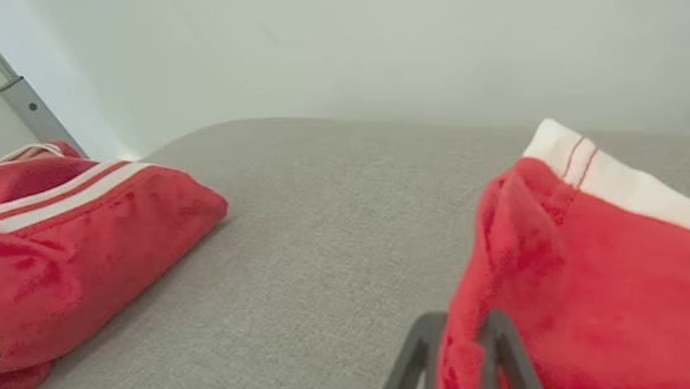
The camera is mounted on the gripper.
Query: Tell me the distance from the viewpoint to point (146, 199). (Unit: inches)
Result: 15 in
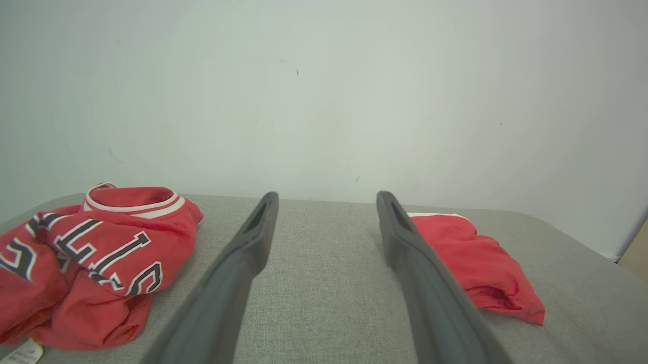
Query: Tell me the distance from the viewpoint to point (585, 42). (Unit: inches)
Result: 25 in
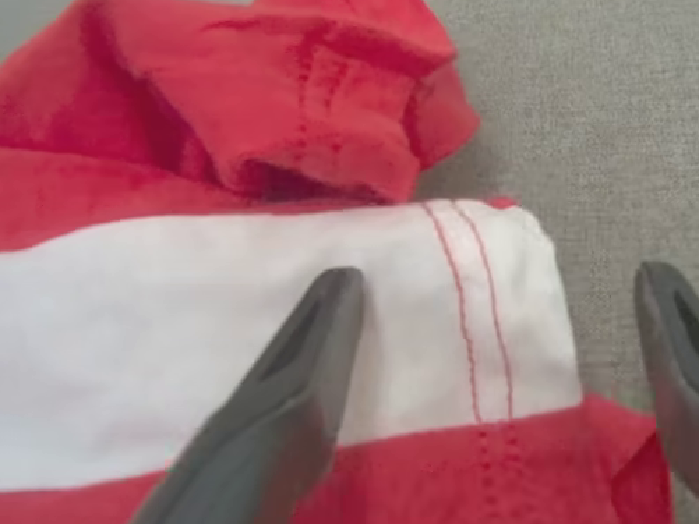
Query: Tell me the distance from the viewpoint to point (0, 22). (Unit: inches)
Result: 14 in
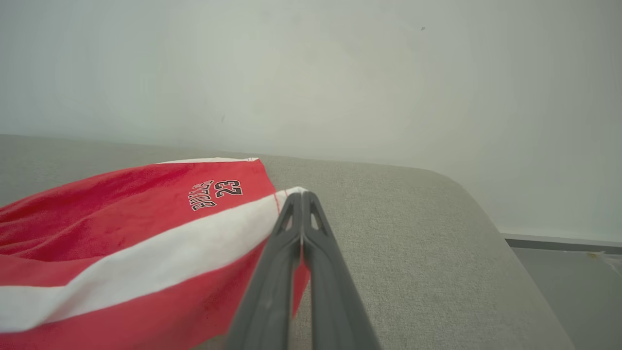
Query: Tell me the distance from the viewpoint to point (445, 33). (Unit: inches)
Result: 16 in
